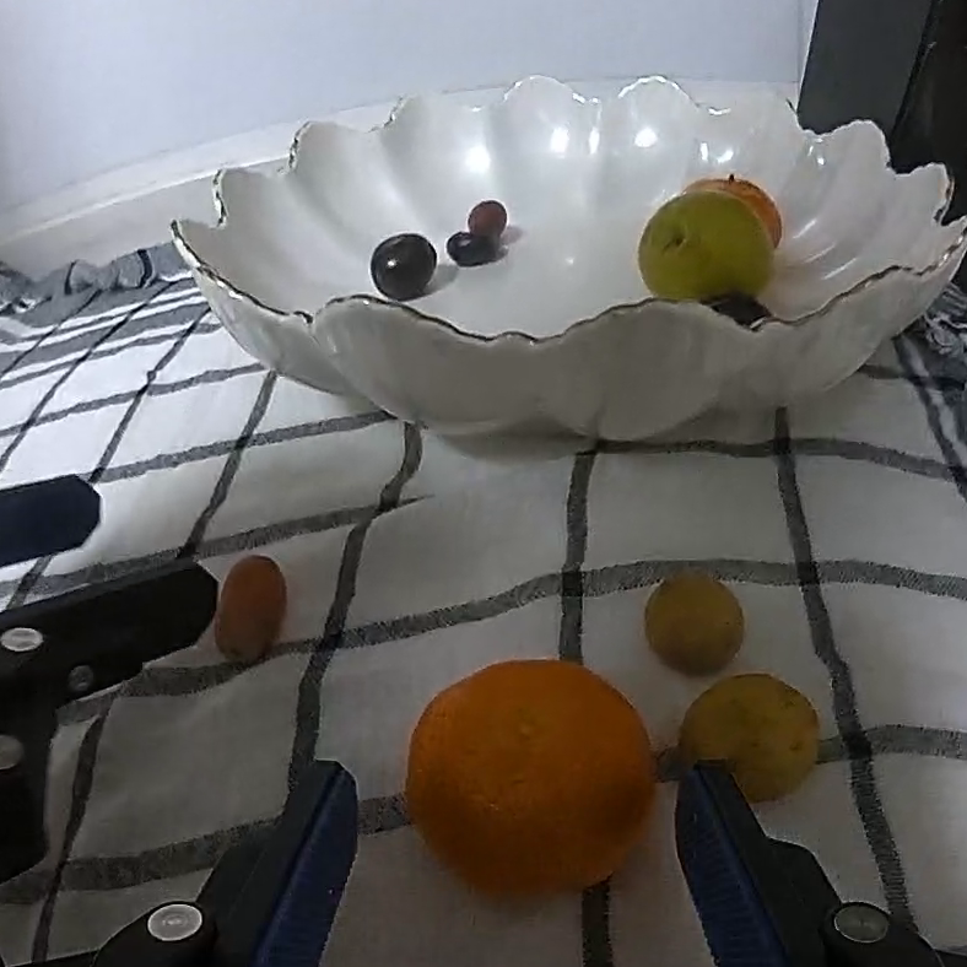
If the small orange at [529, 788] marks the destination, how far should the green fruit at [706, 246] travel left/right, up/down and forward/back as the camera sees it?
62 millimeters left, 146 millimeters down, 112 millimeters back
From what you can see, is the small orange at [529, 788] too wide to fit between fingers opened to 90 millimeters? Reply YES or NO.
NO
